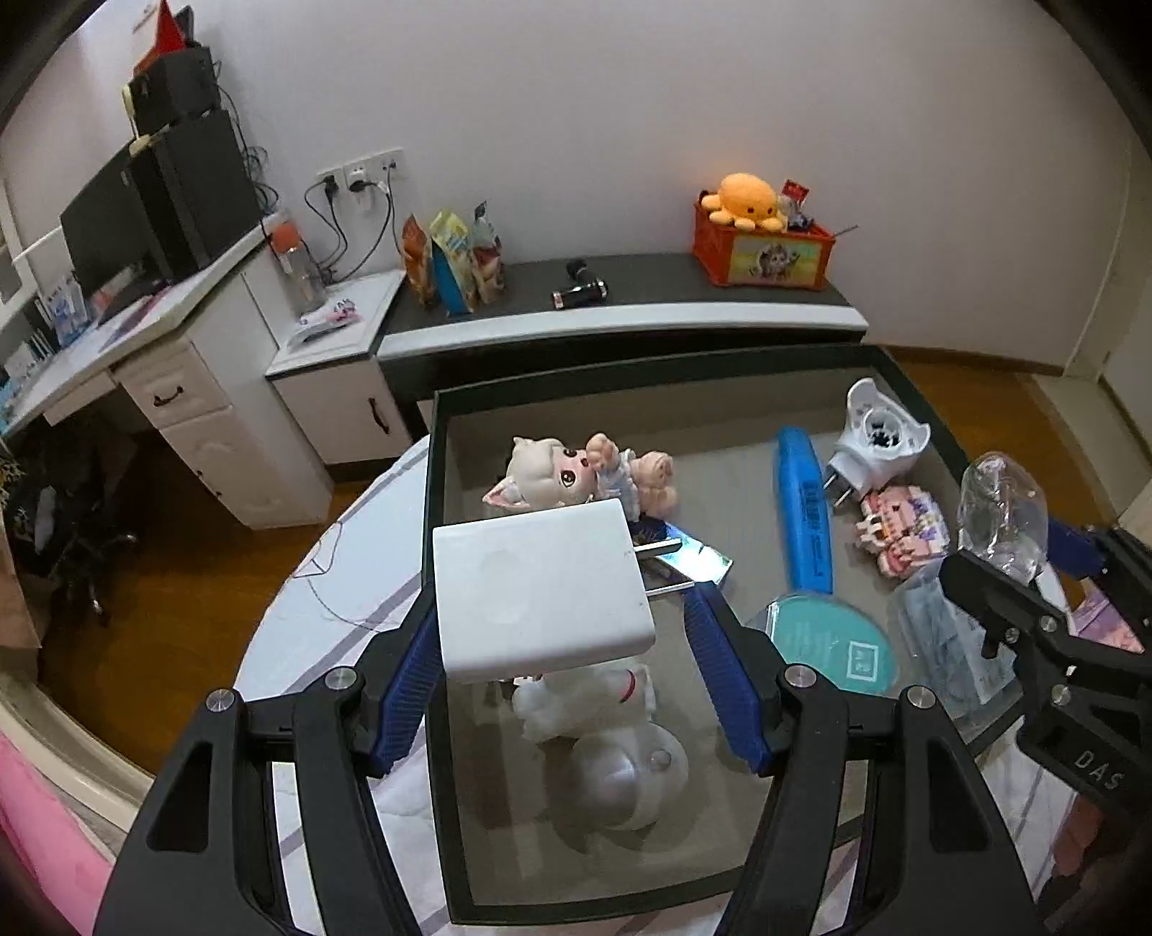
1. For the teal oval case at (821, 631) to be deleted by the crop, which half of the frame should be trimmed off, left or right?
right
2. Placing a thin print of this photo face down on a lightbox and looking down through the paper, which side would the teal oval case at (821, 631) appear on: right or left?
left
